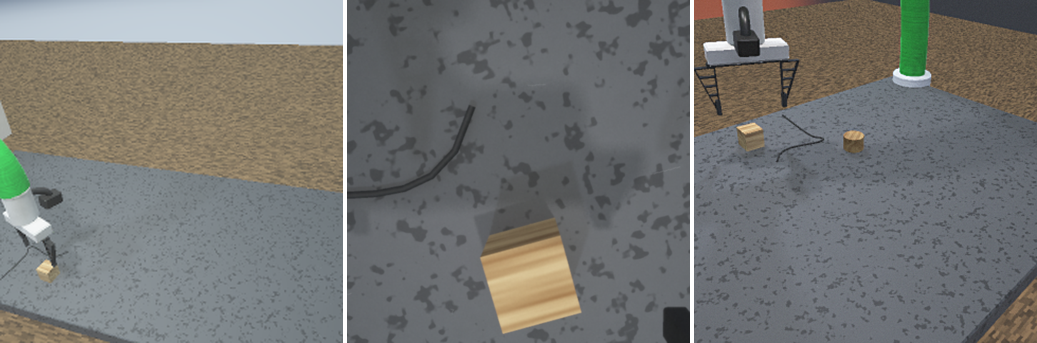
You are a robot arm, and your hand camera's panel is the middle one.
Q1. I'm trying to figure out if the block at (529, 276) or the spot at (488, 24) is closer to the camera. Which?
A1. The block at (529, 276).

Q2. How far is the spot at (616, 225) located from the block at (529, 276)? In cm, please.
A2. 5.2 centimetres.

Q3. Quick one: depth of the spot at (412, 101)? In cm, please.
A3. 16.6 centimetres.

Q4. distance camera the spot at (668, 157)
In cm, please.
A4. 16.5 centimetres.

Q5. Report the depth value at the spot at (410, 11). In cm, please.
A5. 16.3 centimetres.

Q6. Give me the depth of the spot at (573, 326). In cm, please.
A6. 17.4 centimetres.

